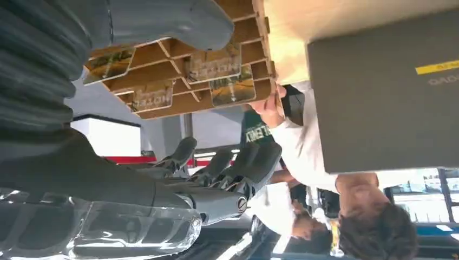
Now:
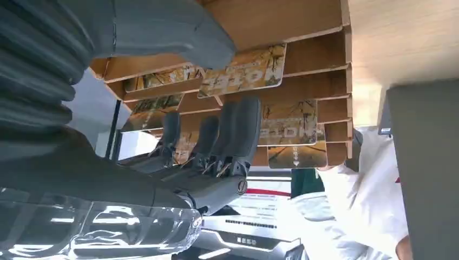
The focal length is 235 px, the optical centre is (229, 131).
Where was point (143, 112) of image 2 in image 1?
[101, 67]
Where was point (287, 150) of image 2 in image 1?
[225, 90]
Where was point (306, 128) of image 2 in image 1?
[233, 64]
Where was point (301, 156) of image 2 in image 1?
[236, 93]
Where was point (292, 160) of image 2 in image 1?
[230, 97]
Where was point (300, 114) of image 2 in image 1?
[229, 55]
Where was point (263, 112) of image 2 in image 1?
[202, 57]
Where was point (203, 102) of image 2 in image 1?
[153, 56]
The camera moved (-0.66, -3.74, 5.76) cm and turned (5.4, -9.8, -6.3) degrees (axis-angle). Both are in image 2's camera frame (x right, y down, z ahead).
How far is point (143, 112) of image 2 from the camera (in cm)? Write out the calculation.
Same point in image 1: (101, 67)
Lens distortion: small
With the camera's turn undone = (101, 67) rotated by (-5.4, 9.8, 6.3) degrees = (157, 84)
Disparity in y = 84 − 112 = -28 px
Pixels from centre = 84 − 131 = -47 px
Depth = (focal length × move down − pixels from centre × move ahead) / disparity = (235 × (-3.74) − (-47) × 5.76) / (-28) = (-878.9 − (-270.72)) / (-28) = -608.18 / (-28) = 21.7 cm
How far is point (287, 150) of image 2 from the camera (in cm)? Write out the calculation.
Same point in image 1: (225, 90)
Lens distortion: small
With the camera's turn undone = (225, 90) rotated by (-5.4, 9.8, 6.3) degrees = (269, 114)
Disparity in y = 114 − 150 = -36 px
Pixels from centre = 114 − 131 = -17 px
Depth = (focal length × move down − pixels from centre × move ahead) / disparity = (235 × (-3.74) − (-17) × 5.76) / (-36) = (-878.9 − (-97.92)) / (-36) = -780.98 / (-36) = 21.7 cm
